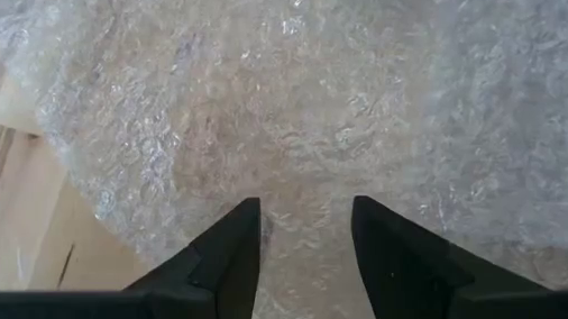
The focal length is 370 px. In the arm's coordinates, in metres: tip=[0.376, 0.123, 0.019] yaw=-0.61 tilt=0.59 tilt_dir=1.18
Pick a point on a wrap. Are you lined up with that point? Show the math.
Wrap: pixel (289, 96)
Where the gripper would land: (314, 217)
Error right in the image ≈ -0.008 m
Error up in the image ≈ 0.044 m
Image right, in the arm's axes = (cos(yaw), sin(yaw)) = (cos(-0.61), sin(-0.61)) = (0.820, -0.573)
Image up, in the arm's axes = (-sin(yaw), cos(yaw)) = (0.573, 0.820)
Move = error right × image right + error up × image up = -0.008 × (0.820, -0.573) + 0.044 × (0.573, 0.820) = (0.019, 0.041) m
Target = tip + move = (0.376, 0.123) + (0.019, 0.041) = (0.395, 0.164) m
Length of the move = √(0.019² + 0.041²) = 0.045 m
Lined up (within 0.02 m)? 0.045 ≥ 0.02, so no
